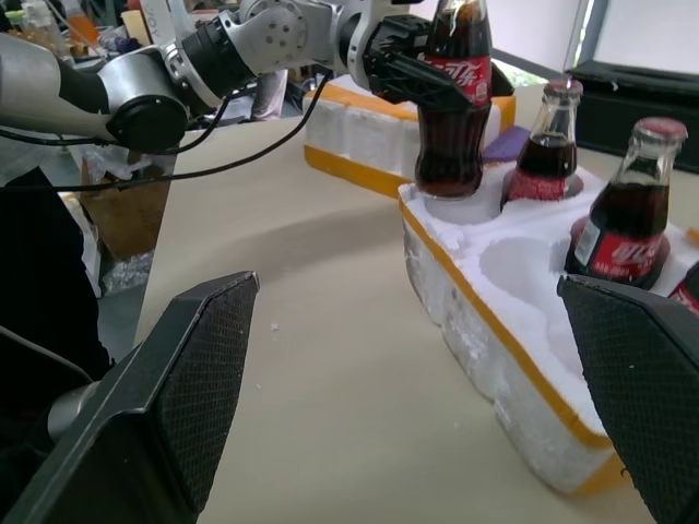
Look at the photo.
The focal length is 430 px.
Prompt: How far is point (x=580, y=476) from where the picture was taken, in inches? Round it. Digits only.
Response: 10

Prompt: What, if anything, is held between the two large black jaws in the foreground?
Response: Nothing

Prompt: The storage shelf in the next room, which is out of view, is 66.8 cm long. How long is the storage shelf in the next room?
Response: 66.8 cm

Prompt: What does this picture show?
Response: A robot arm holds a bottle of dark soda over a white foam tray with more bottles in it, while the open black jaws of another gripper are in the foreground.

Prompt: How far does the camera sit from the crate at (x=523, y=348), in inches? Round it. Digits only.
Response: 10

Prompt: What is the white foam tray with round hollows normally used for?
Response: Holding and protecting items

